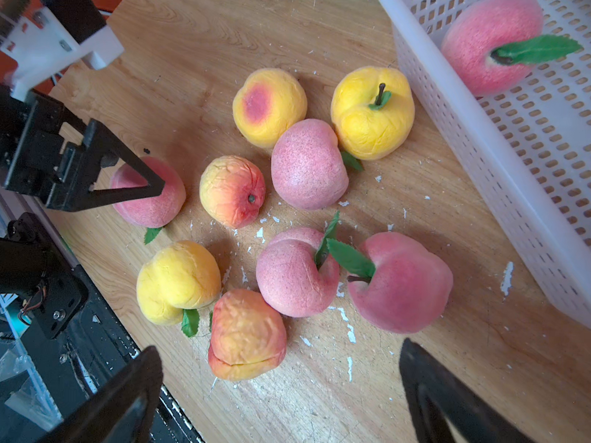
If I stand where the camera is, which way do I move my hand to go from the yellow-orange peach @ (248, 337) to the leaf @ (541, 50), right or left? -> Right.
Suppose the pink peach @ (297, 288) got nudged directly toward the leaf. Would it move to the left or right in the image? -> Right.
